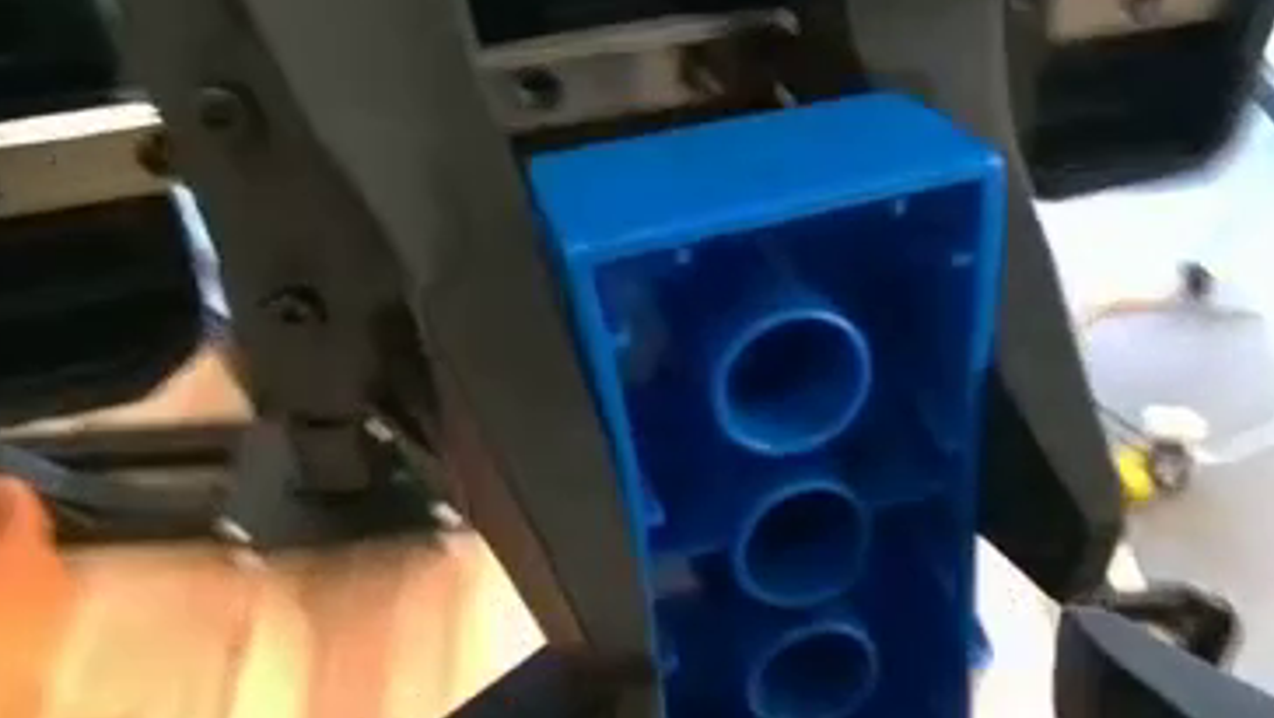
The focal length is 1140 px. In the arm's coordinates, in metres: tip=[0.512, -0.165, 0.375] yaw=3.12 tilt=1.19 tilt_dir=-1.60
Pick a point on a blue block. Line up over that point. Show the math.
Blue block: pixel (778, 236)
Going straight down, the gripper lands at: (850, 703)
Error right in the picture ≈ -0.009 m
Error up in the picture ≈ 0.013 m
Picture right, in the arm's axes = (cos(yaw), sin(yaw)) = (cos(3.12), sin(3.12)) = (-1.000, 0.022)
Picture up, in the arm's axes = (-sin(yaw), cos(yaw)) = (-0.022, -1.000)
Move = error right * picture right + error up * picture up = -0.009 * (-1.000, 0.022) + 0.013 * (-0.022, -1.000) = (0.009, -0.013) m
New position = tip + move = (0.512, -0.165) + (0.009, -0.013) = (0.521, -0.178) m
Length of the move = sqrt(0.009^2 + (-0.013)^2) = 0.016 m
Lined up already (within 0.02 m)? 0.016 < 0.02, so yes
